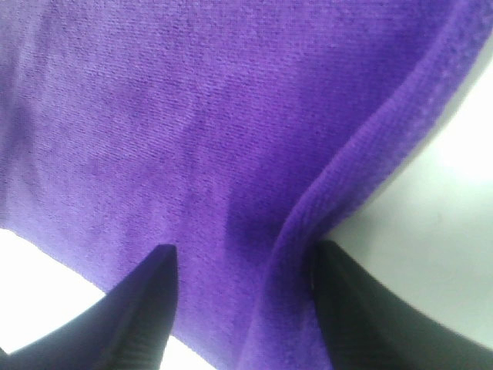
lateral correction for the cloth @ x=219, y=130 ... Left: 9 mm.
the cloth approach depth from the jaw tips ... 29 mm.
